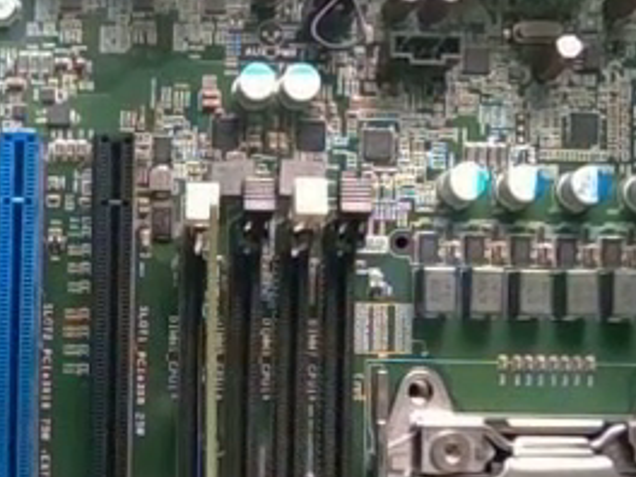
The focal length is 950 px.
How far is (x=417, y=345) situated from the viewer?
0.215 meters

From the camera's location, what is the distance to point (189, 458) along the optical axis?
20.1 cm

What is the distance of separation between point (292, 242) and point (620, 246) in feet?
0.244

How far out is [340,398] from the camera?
0.208m

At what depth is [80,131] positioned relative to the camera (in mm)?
207

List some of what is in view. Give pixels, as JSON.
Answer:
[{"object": "ram", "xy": [213, 446]}]

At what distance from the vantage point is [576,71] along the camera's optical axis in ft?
0.750

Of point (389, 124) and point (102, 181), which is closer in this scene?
point (102, 181)

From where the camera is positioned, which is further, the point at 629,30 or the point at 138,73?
the point at 629,30

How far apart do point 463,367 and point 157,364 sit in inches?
2.66

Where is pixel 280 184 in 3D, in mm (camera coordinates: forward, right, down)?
(209, -9, -11)

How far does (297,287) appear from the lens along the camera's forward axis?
20.9cm

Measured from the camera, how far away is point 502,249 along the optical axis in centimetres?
22.0

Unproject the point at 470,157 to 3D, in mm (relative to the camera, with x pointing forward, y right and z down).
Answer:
(222, 33, -17)

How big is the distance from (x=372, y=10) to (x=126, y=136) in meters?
0.062

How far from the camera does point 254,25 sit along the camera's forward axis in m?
0.217

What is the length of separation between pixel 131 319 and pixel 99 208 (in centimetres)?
2.5
